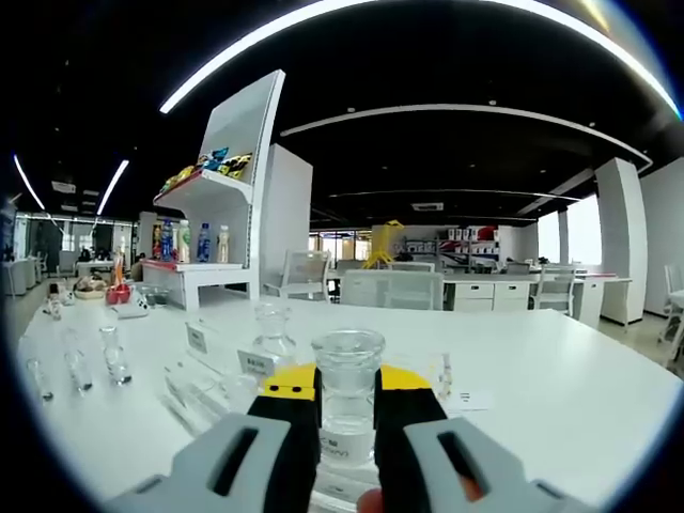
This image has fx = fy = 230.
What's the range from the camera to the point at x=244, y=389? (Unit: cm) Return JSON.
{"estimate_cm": 16.6}

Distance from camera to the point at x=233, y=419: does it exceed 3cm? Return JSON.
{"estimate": true}

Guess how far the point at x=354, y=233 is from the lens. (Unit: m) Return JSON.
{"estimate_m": 5.319}

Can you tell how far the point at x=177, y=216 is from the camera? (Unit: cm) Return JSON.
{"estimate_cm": 480.0}

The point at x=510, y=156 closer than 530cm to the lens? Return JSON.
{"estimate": true}

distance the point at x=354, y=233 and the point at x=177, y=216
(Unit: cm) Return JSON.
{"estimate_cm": 491.9}

